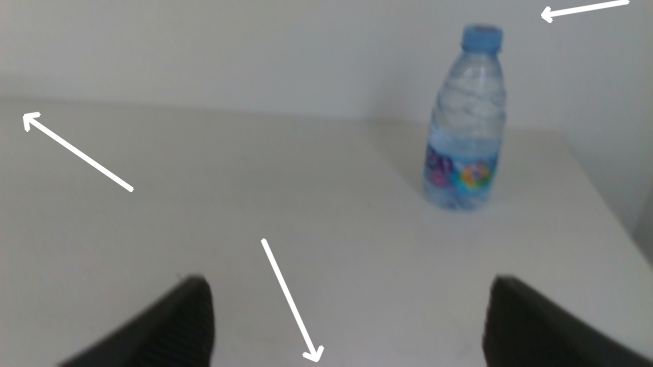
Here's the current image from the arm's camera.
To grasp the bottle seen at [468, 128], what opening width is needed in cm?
6.0 centimeters
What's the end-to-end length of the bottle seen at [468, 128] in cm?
16.3 centimeters
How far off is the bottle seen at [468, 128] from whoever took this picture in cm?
39.1 centimeters
